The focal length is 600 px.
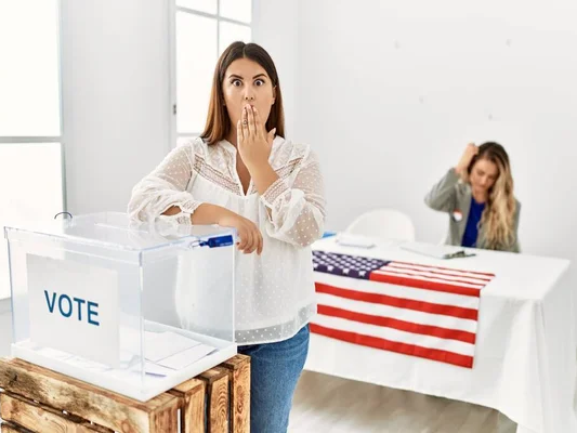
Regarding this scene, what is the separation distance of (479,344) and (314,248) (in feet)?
3.18

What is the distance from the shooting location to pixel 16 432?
103 centimetres

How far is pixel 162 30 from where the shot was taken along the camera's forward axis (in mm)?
3352

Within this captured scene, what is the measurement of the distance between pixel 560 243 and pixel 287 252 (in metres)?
2.89

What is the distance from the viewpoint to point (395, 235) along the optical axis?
3.74m

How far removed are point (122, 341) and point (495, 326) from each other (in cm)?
176

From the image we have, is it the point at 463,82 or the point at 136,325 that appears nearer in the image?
the point at 136,325

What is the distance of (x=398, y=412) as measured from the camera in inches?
110

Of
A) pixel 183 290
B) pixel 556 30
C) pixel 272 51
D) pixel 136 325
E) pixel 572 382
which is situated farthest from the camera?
pixel 272 51

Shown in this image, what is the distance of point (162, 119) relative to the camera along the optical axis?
342 centimetres

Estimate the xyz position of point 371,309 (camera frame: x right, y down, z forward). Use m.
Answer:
(0.36, 0.40, 2.61)

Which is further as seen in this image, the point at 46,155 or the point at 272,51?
the point at 272,51

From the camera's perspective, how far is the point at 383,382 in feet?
8.55

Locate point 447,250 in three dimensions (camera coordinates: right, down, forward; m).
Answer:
(0.80, 0.17, 3.04)

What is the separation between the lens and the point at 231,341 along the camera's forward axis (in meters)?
1.11

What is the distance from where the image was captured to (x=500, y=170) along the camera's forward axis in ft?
10.9

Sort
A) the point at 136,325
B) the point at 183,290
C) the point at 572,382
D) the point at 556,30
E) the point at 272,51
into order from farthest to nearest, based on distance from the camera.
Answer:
the point at 272,51 → the point at 556,30 → the point at 572,382 → the point at 183,290 → the point at 136,325

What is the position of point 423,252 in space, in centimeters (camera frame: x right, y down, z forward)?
(67, 18, 299)

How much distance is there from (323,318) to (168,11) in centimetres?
192

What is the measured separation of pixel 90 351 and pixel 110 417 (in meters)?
0.11

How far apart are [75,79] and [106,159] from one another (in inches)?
16.8

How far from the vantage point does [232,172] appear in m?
1.34

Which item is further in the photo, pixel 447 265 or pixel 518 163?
pixel 518 163
